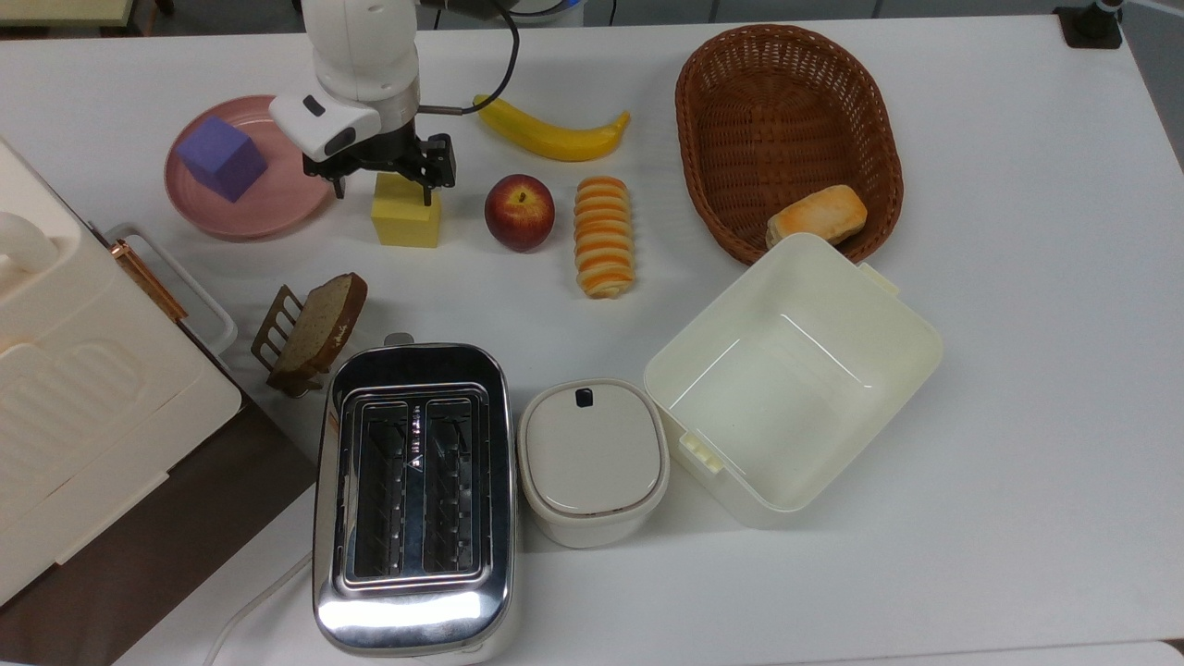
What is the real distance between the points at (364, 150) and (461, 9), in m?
0.158
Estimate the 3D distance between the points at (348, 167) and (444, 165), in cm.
9.7
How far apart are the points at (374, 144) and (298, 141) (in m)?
0.079
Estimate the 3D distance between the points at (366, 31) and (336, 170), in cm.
24.9
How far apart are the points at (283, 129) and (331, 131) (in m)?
0.044
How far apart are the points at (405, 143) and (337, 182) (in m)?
0.124
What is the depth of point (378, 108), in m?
0.706
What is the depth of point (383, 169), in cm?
84.6
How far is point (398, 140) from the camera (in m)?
0.772
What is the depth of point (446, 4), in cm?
70.5
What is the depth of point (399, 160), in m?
0.828
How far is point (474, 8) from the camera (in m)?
0.700
